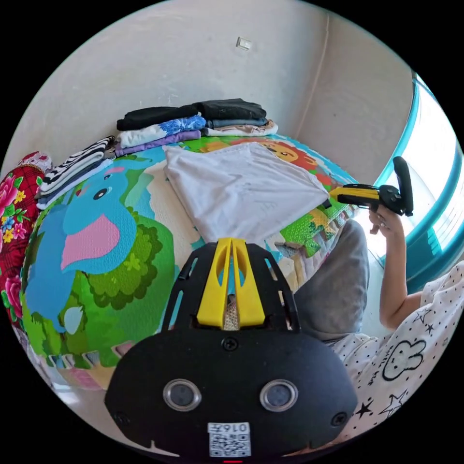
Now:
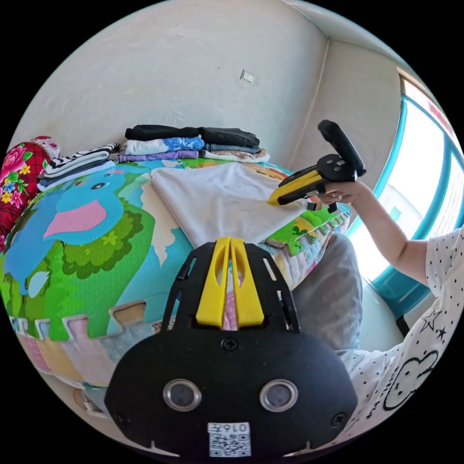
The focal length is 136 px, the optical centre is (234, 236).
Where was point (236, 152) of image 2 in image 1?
[241, 126]
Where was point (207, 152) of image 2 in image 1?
[209, 129]
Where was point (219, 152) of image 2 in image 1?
[223, 128]
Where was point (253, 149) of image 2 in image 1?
[260, 121]
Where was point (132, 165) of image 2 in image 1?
[131, 158]
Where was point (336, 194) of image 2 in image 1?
moved
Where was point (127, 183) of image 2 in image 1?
[131, 185]
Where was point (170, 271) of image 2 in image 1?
hidden
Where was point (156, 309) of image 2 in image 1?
hidden
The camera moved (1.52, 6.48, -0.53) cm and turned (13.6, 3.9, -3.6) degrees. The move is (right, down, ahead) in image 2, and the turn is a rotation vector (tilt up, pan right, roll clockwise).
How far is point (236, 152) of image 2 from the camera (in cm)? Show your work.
In image 1: (241, 126)
Lens distortion: too large to triangulate
Depth by eye ≈ 69.2 cm
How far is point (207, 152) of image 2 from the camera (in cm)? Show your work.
In image 1: (209, 129)
Lens distortion: too large to triangulate
Depth by eye ≈ 62.5 cm
